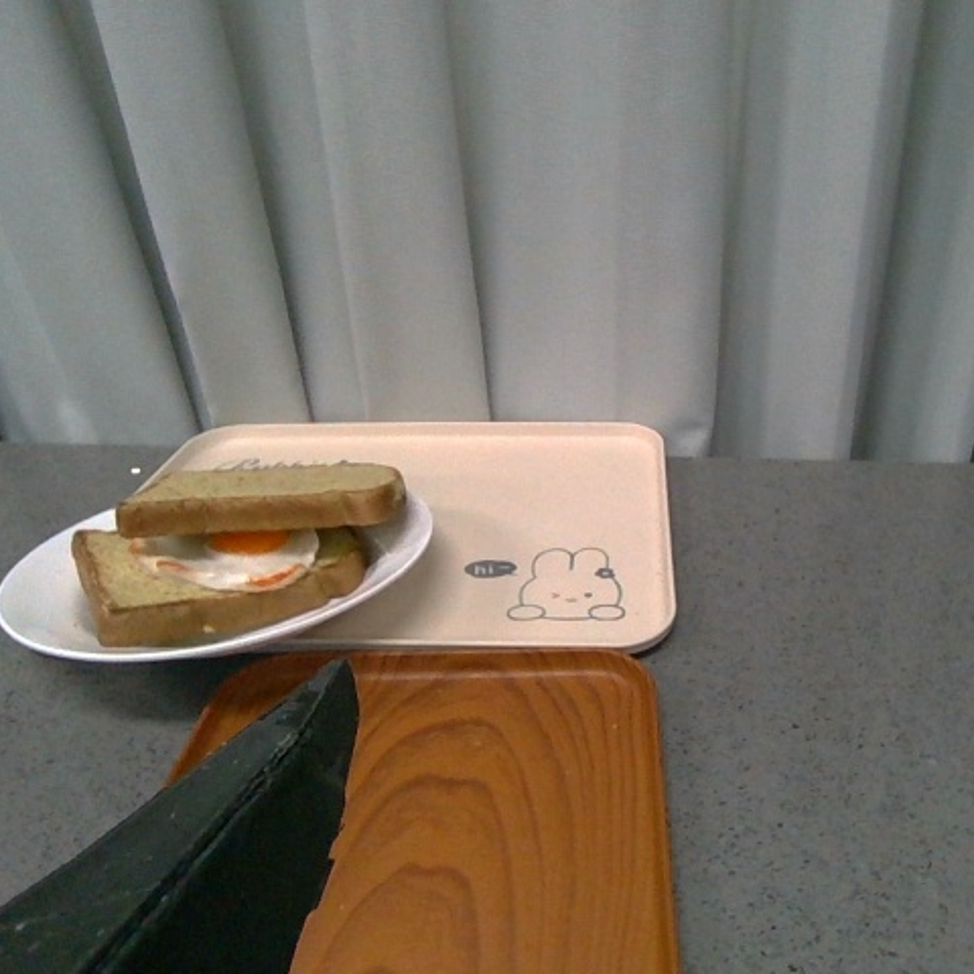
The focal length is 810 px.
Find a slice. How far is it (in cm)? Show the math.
Position in the image: (189, 502)
Endpoints: (117, 506), (405, 491)
Span in the image = √((405 - 117)² + (506 - 491)²) = 288 px
Physical span ≈ 14.8 cm
Depth = focal length × physical span / span in the image = 810 × 14.8 / 288 = 41.6 cm
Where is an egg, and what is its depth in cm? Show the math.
Position in the image: (234, 559)
Endpoints: (143, 565), (314, 559)
Span in the image = √((314 - 143)² + (565 - 559)²) = 171 px
Physical span ≈ 8.8 cm
Depth = focal length × physical span / span in the image = 810 × 8.8 / 171 = 41.7 cm
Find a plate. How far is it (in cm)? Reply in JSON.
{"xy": [41, 607], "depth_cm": 43.2}
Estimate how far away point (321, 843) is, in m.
0.09
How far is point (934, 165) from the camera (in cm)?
54.8
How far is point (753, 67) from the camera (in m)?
0.52
